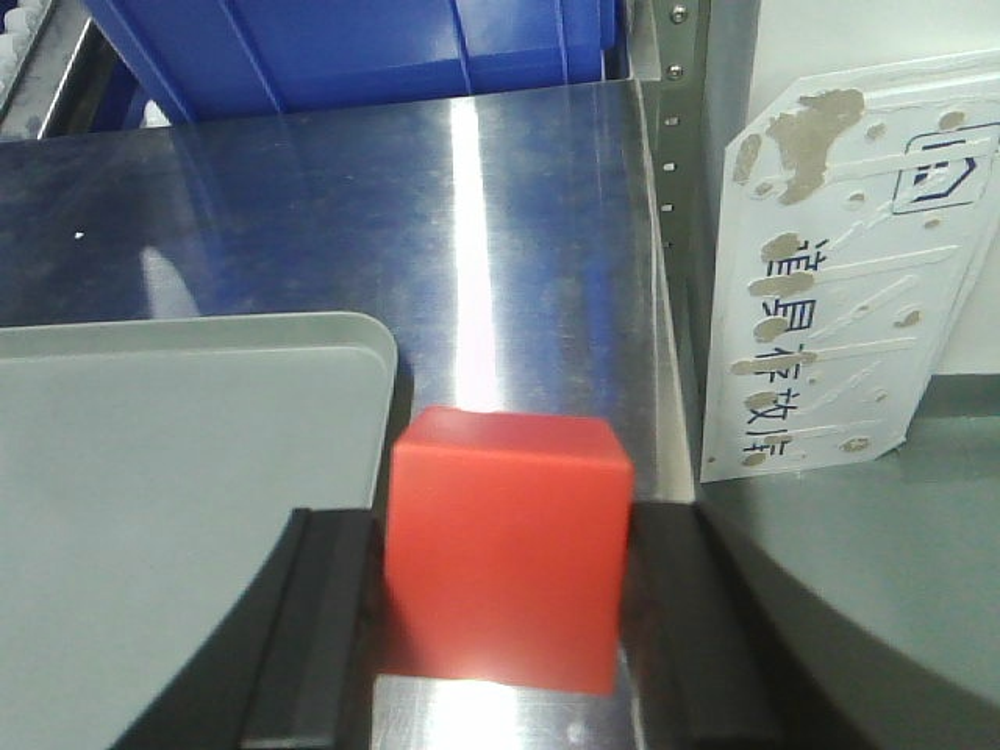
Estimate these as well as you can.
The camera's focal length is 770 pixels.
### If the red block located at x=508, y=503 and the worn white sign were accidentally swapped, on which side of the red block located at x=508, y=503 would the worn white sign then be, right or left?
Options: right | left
left

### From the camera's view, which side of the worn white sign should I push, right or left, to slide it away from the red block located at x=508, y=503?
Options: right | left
left

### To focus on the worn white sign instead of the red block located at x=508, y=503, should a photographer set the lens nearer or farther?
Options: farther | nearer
farther

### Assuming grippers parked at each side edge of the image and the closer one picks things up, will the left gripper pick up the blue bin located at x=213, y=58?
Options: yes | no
yes

